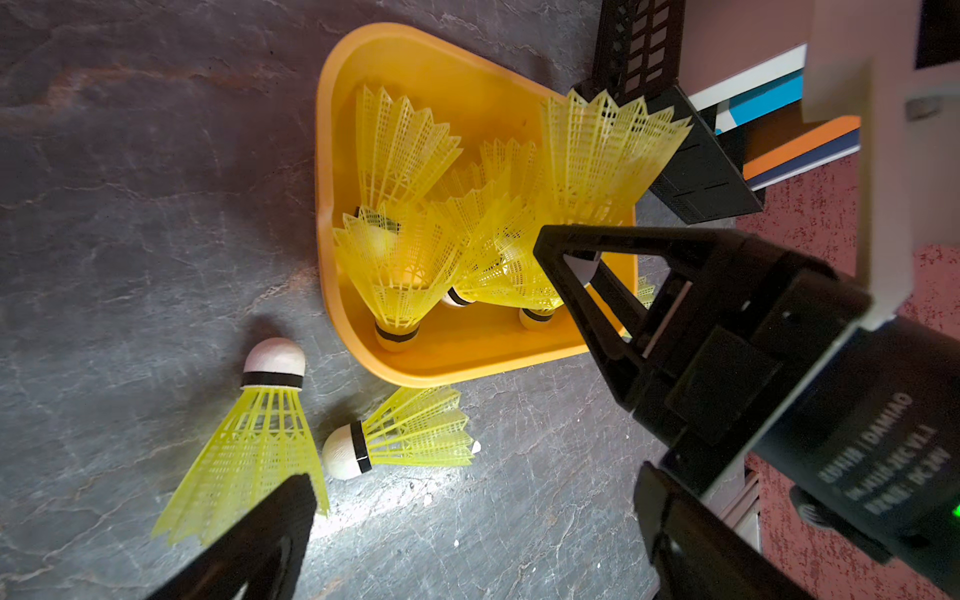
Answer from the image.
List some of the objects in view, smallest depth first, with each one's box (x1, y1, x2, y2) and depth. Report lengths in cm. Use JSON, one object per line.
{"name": "blue book", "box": [715, 69, 802, 134], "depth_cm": 31.2}
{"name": "orange book", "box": [743, 116, 860, 180], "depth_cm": 31.9}
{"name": "black plastic basket", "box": [576, 0, 764, 224], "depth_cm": 32.4}

